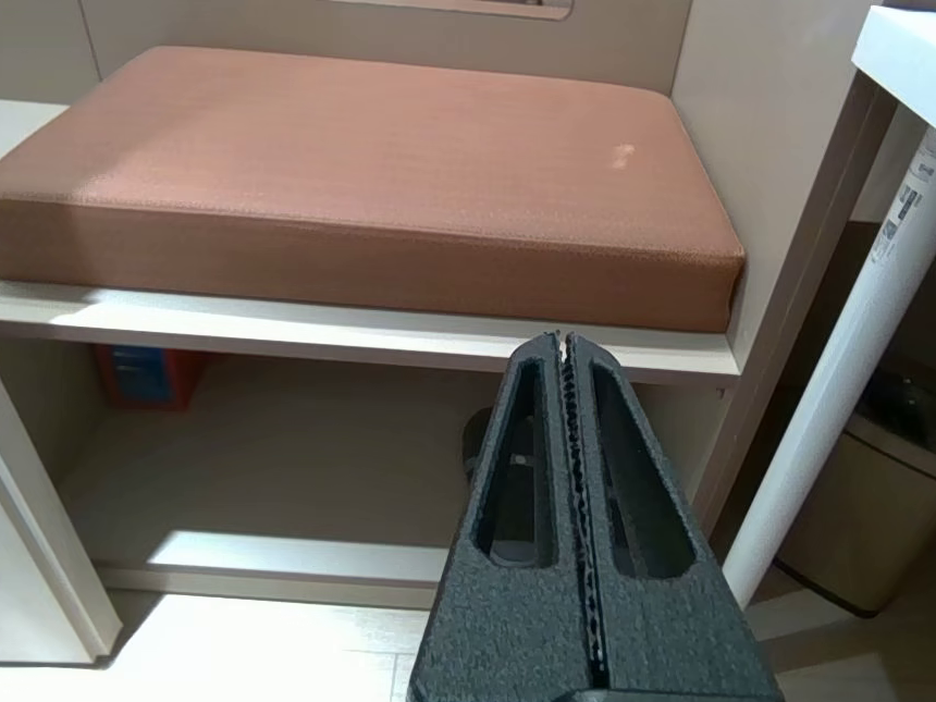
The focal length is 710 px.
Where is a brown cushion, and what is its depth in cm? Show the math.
Position in the image: (358, 174)
Endpoints: (4, 156), (724, 211)
Apparent size = sqrt((724 - 4)^2 + (211 - 156)^2) = 722 px
Actual size: about 65.9 cm
Depth = focal length * actual size / apparent size = 710 * 65.9 / 722 = 64.8 cm
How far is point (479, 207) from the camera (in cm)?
62.5
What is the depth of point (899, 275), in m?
0.46
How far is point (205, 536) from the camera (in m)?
0.87
